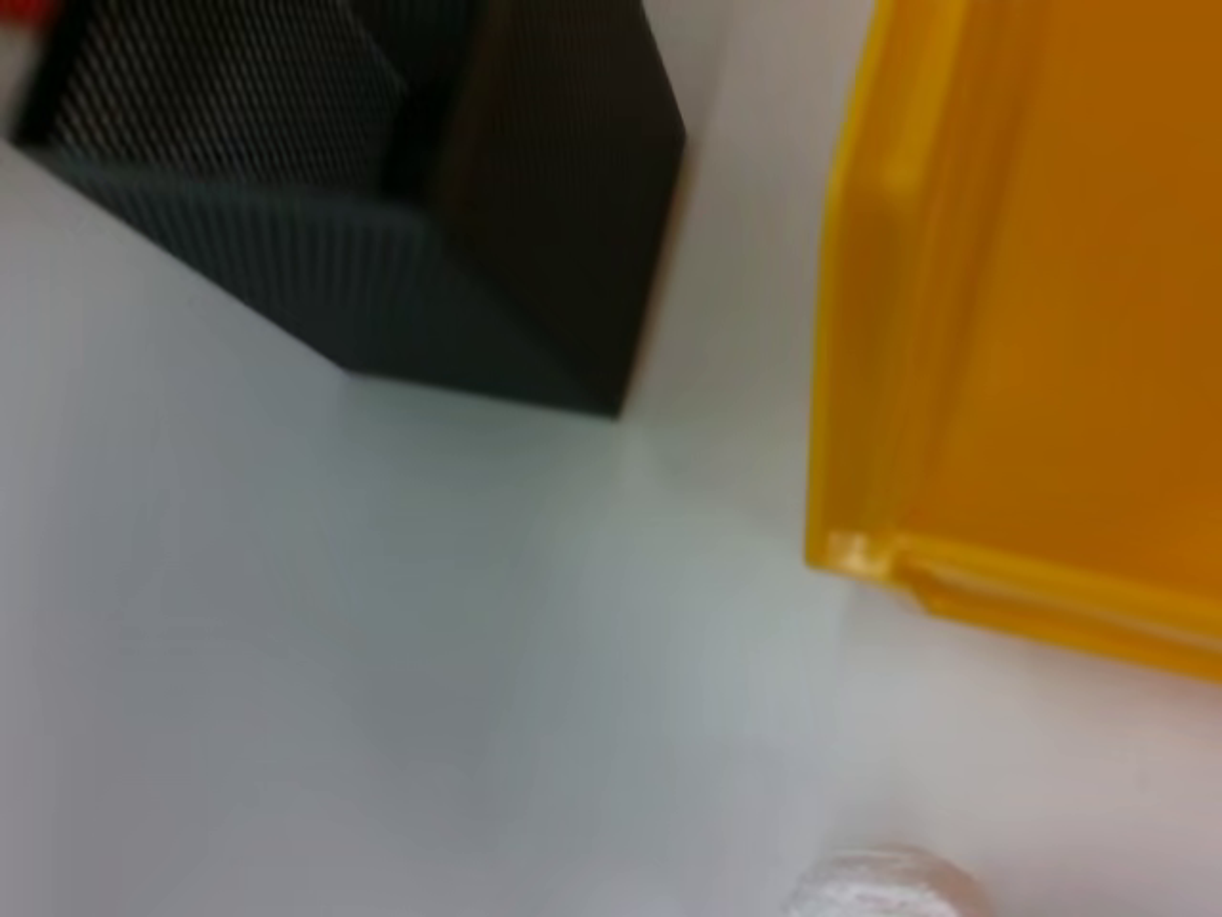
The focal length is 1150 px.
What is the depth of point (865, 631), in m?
0.239
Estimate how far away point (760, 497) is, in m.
0.250
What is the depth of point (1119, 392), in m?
0.236
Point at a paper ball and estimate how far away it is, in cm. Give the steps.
Position in the image: (883, 889)
Opposite edges: (800, 881), (976, 881)
Size in pixels = 976 − 800 = 176 px
True size ≈ 3.3 cm
Distance from the camera = focal length × true size / size in pixels = 1150 × 3.3 / 176 = 21.6 cm
